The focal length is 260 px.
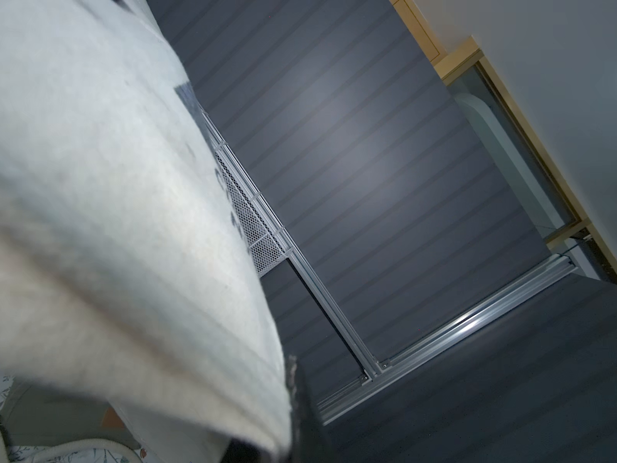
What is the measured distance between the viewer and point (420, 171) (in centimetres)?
63.0

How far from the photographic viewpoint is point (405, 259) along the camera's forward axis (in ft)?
2.181

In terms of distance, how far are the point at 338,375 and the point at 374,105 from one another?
0.642 m

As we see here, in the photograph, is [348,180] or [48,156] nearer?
[48,156]

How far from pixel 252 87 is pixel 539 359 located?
0.774 meters

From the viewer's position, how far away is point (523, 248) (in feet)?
2.180

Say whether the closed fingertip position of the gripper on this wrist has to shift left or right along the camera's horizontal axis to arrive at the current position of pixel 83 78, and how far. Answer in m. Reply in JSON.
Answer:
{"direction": "left", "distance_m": 0.038}

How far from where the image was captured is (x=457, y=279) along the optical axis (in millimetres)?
674

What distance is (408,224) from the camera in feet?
2.135

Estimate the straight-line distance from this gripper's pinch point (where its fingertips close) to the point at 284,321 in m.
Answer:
0.622

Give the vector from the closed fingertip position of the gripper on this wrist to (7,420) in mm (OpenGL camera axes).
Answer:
(-447, -220, -256)

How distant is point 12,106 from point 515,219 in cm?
80.9

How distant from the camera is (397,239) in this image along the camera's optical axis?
656mm

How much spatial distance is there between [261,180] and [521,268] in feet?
2.138

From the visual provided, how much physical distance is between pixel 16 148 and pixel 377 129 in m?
0.644

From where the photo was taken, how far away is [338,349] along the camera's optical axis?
0.703 meters

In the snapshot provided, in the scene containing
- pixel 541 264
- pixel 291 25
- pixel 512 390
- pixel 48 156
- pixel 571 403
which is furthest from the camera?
pixel 541 264

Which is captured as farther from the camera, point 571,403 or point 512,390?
point 512,390

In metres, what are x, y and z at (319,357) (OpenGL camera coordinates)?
(0.024, -0.315, -0.707)

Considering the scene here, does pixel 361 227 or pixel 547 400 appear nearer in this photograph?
pixel 547 400

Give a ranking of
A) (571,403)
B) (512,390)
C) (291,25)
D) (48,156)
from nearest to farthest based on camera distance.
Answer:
1. (48,156)
2. (571,403)
3. (512,390)
4. (291,25)

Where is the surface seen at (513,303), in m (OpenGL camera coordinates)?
(0.468, -0.153, -0.652)

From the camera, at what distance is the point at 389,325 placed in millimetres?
692

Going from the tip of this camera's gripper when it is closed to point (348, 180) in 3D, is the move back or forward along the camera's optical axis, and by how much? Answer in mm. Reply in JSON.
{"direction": "forward", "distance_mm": 536}

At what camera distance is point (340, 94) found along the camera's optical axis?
1.972ft

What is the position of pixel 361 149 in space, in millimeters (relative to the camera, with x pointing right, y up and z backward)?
(120, 180, -620)

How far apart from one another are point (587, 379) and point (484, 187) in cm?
36.2
